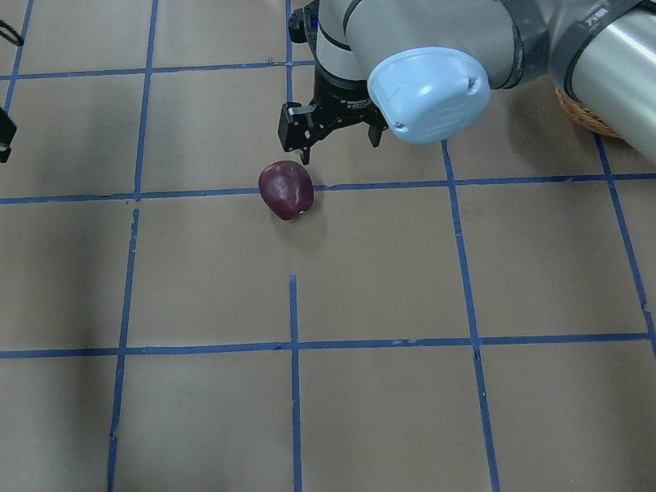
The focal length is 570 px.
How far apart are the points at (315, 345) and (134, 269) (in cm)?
29.0
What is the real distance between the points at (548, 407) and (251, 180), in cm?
51.7
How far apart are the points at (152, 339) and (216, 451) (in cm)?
17.3
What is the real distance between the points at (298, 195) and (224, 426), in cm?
32.5
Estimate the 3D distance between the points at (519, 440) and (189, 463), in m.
0.42
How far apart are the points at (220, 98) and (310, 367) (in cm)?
46.3
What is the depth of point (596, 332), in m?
0.77
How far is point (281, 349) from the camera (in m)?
0.78
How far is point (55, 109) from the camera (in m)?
0.97
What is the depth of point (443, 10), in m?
0.41
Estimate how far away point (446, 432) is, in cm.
73.2
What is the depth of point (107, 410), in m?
0.76
